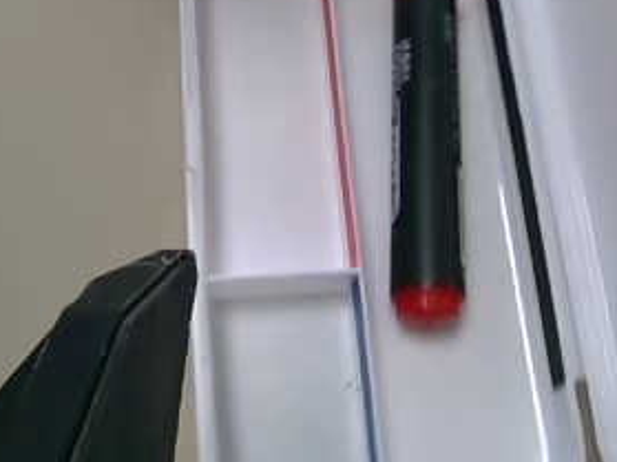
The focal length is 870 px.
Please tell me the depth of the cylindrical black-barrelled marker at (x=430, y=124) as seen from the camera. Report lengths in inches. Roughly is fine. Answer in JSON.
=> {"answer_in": 9}
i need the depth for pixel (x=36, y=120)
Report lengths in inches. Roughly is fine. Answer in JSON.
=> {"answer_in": 9}
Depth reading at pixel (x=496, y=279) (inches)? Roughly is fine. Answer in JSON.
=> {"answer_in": 9}
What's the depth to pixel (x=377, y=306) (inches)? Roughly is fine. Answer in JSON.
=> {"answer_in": 9}
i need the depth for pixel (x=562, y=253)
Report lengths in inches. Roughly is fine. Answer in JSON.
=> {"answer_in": 9}
